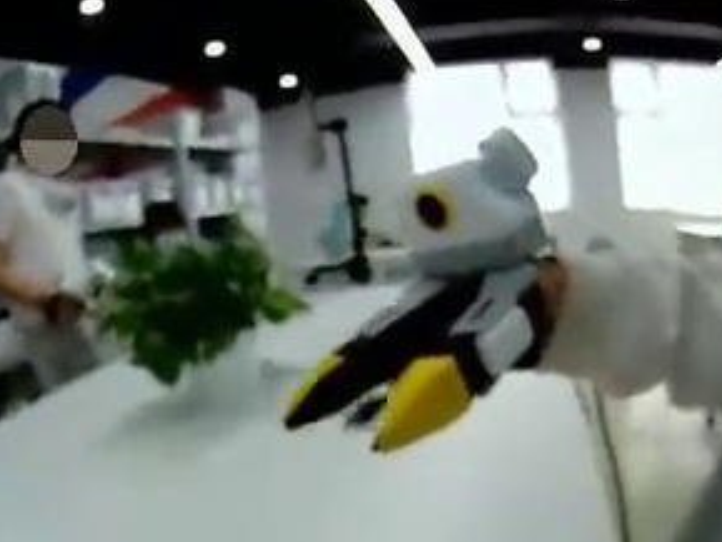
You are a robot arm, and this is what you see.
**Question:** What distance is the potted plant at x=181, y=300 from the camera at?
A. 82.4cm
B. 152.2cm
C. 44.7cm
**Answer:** A. 82.4cm

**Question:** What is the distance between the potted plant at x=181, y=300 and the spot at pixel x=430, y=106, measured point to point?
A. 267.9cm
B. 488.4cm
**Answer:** B. 488.4cm

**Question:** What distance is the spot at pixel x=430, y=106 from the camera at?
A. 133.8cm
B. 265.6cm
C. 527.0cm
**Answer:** C. 527.0cm

